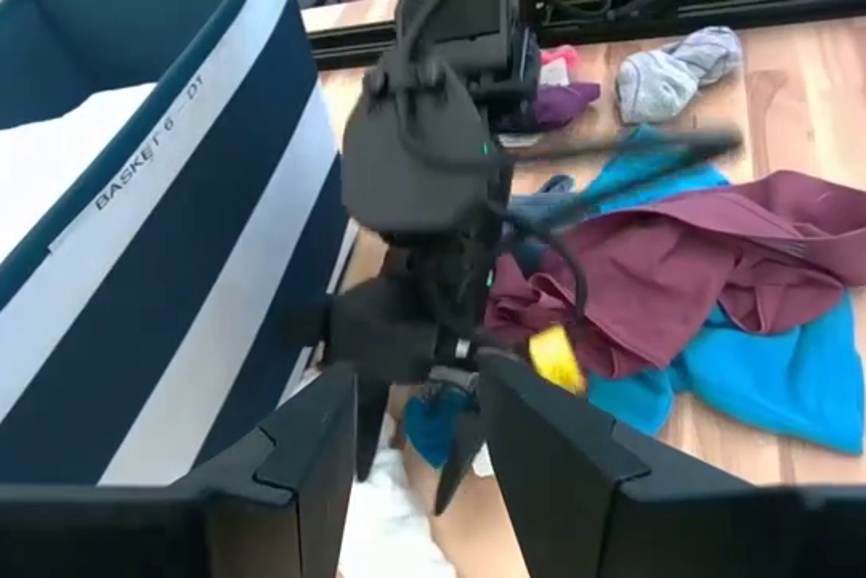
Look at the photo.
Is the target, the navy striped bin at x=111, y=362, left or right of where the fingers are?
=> left
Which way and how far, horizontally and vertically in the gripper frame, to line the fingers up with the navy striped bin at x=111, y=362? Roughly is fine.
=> left: 0.13 m, down: 0.06 m
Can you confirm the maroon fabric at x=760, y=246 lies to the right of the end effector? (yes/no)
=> yes
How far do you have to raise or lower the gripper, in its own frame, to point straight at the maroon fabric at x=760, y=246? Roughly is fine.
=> down: 0.03 m
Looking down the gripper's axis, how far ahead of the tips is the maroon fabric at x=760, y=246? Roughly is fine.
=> 0.22 m
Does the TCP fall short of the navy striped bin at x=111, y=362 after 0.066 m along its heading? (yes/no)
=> yes
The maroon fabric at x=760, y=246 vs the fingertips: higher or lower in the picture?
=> higher
